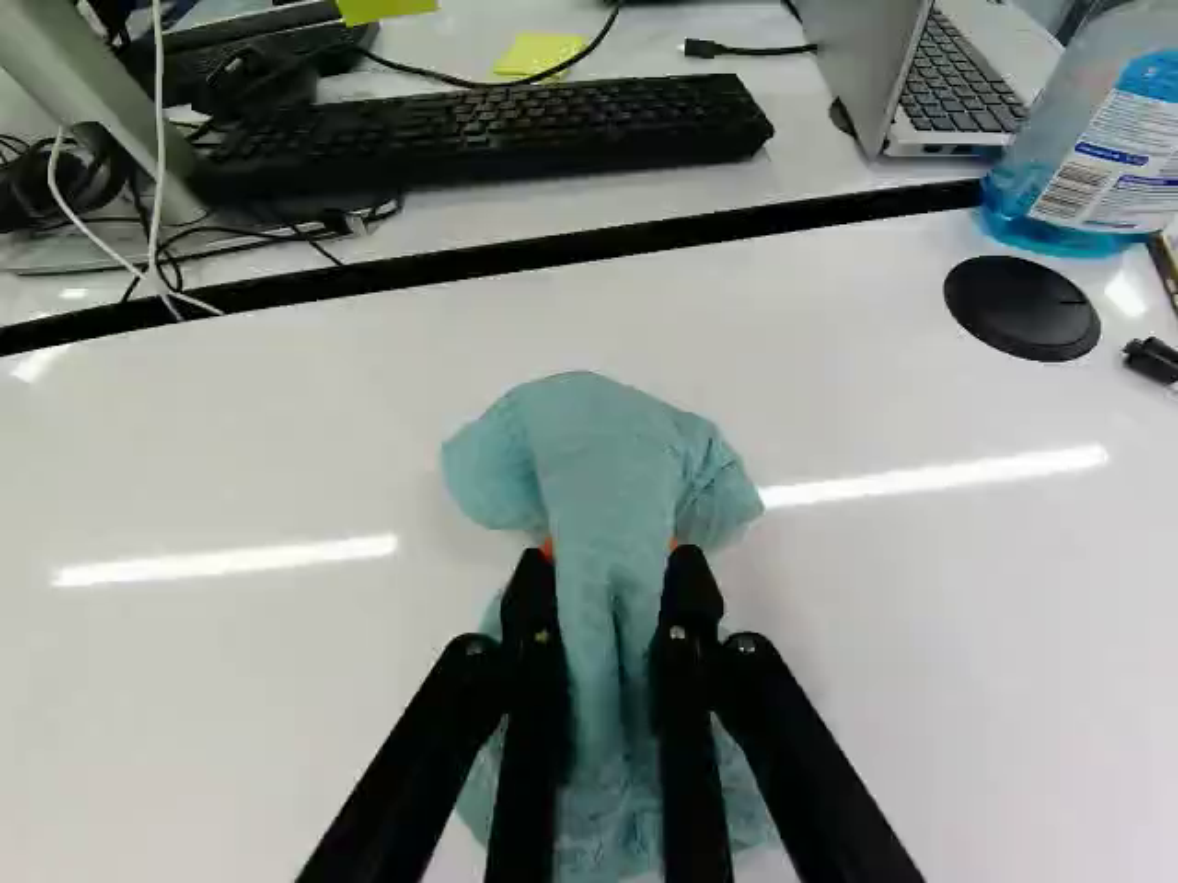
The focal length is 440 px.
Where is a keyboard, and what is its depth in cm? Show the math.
Pixel: (497, 133)
Endpoints: (206, 158), (760, 111)
Span in the image = √((760 - 206)² + (158 - 111)²) = 556 px
Real span ≈ 42.4 cm
Depth = focal length × real span / span in the image = 440 × 42.4 / 556 = 33.6 cm
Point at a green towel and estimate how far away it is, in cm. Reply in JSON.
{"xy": [582, 460], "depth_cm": 14.3}
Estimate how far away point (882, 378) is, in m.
0.246
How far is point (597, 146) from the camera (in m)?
0.323
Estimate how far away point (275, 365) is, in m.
0.273
